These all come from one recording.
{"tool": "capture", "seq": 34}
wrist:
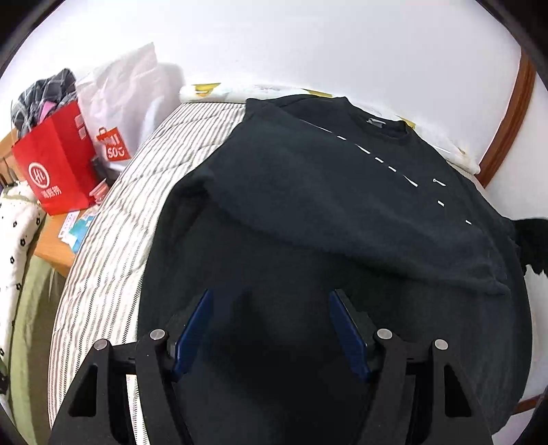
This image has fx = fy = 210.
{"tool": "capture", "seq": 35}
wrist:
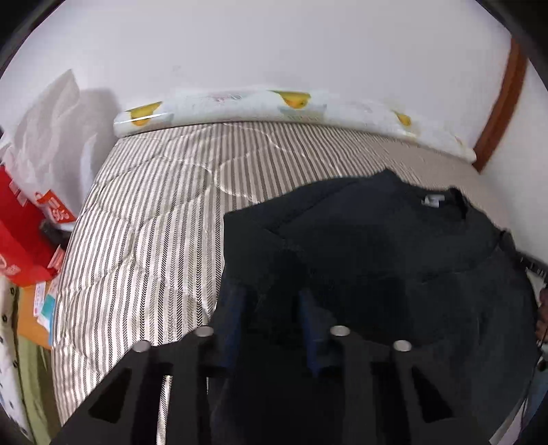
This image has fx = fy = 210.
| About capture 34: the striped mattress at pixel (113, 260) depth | 15.7 centimetres. |
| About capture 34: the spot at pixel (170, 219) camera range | 17.3 centimetres. |
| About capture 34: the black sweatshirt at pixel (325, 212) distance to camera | 20.4 centimetres. |
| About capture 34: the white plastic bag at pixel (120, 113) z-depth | 29.6 centimetres. |
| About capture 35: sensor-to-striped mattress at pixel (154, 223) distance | 18.0 centimetres. |
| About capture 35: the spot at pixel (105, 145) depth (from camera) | 25.8 centimetres. |
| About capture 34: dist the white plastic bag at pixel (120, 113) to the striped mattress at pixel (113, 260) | 35.0 centimetres. |
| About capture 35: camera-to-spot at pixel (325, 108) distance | 29.4 centimetres. |
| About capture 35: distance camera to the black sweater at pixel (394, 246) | 16.6 centimetres. |
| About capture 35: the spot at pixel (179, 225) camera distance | 18.1 centimetres. |
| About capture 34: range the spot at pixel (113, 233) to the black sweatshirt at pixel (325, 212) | 22.0 centimetres. |
